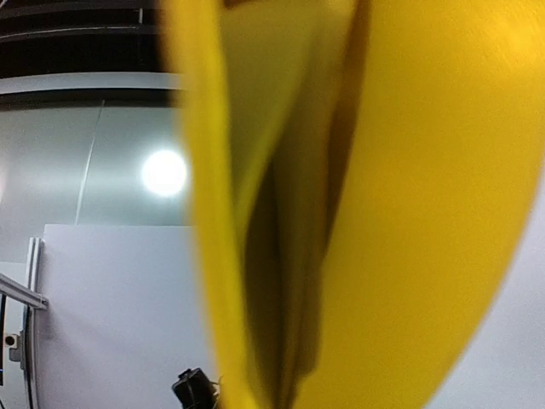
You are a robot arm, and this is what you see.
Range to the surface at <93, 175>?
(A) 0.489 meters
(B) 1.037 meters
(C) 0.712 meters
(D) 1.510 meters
B
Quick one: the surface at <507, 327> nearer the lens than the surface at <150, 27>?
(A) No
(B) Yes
B
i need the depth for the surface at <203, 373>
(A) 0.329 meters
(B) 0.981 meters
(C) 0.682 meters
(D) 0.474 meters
D
